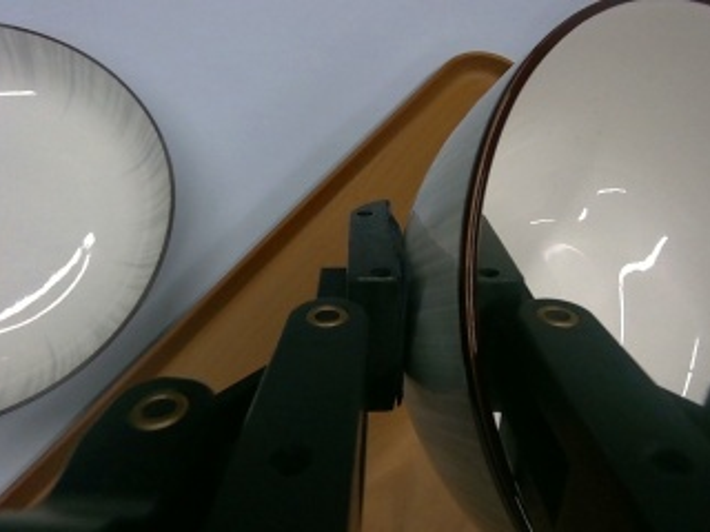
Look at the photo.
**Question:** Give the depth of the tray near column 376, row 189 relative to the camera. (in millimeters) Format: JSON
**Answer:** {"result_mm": 265}

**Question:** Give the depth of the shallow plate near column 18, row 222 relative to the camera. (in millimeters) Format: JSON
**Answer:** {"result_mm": 233}

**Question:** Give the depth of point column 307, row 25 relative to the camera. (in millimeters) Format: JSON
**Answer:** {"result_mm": 293}

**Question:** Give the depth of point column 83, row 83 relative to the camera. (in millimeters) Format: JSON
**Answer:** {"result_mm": 235}

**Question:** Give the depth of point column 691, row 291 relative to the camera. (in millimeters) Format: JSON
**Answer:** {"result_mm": 120}

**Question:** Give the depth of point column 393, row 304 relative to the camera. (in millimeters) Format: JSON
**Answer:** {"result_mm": 82}

